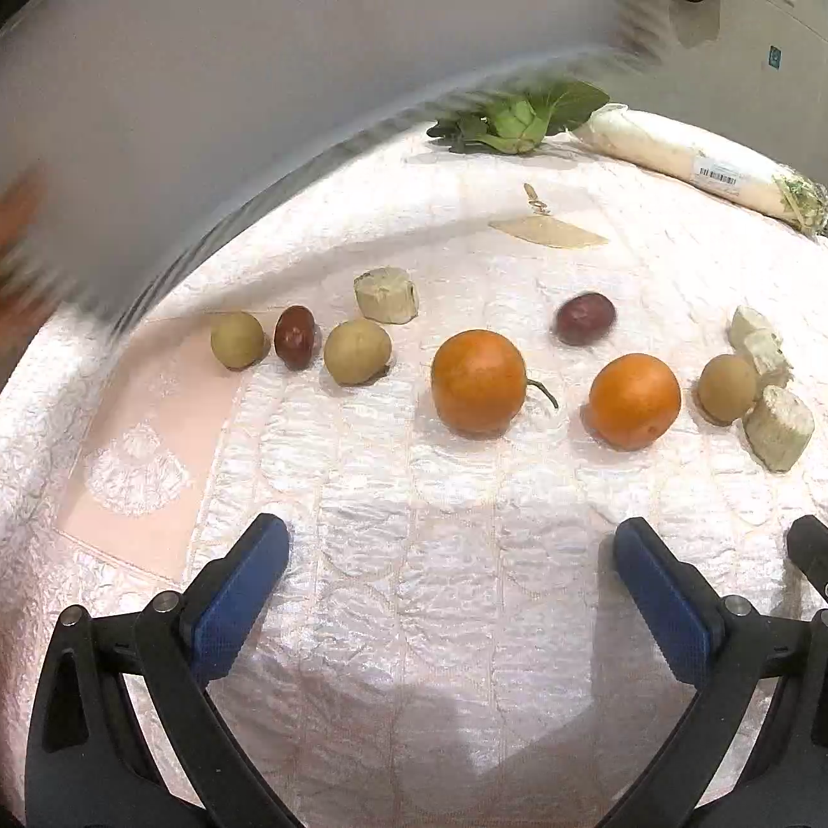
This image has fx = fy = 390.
Which horizontal direction must the white vegetable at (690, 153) itself travel to be centred in the picture?
Left.
Toward the white vegetable in the image: is the small round tan-green fruit at (358, 349) moved up or down?
Up.
In the picture, is the white vegetable further left or further right than the small round tan-green fruit at (358, 349)?
Right.
